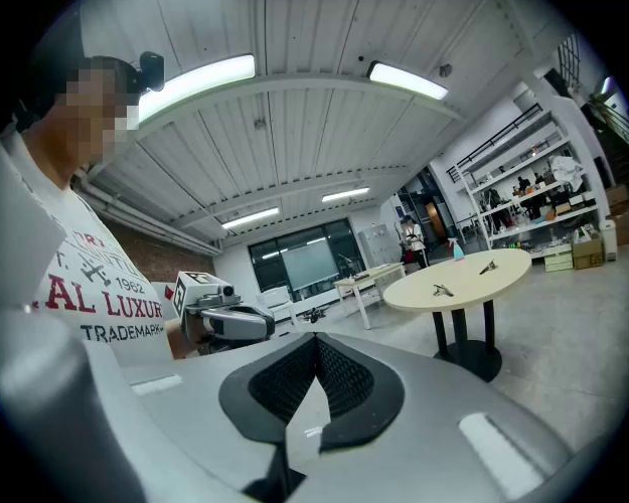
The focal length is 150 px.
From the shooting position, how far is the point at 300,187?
9.627 ft

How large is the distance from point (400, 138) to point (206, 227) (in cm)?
477.8

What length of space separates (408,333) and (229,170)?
133.35 inches

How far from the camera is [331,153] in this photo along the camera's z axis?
7.960 ft

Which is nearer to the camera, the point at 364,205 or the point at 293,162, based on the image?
the point at 293,162

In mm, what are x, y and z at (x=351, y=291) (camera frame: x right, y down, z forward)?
(1159, 1242, 4575)

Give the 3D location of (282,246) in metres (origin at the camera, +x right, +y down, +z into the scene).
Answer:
(-1.060, -0.149, 4.935)

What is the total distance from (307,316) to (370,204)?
432.9 cm

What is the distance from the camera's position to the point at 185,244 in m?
2.848

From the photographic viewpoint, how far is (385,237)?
4.708 meters

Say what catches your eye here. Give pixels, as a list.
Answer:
- table (476, 272)

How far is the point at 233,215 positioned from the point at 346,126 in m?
3.015

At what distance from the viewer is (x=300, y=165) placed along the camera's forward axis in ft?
8.281

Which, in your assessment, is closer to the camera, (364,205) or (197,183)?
(197,183)

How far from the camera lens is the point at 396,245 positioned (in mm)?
5173

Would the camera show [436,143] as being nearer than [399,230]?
Yes

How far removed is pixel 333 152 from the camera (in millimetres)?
2413

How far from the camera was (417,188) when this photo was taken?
605.3 centimetres
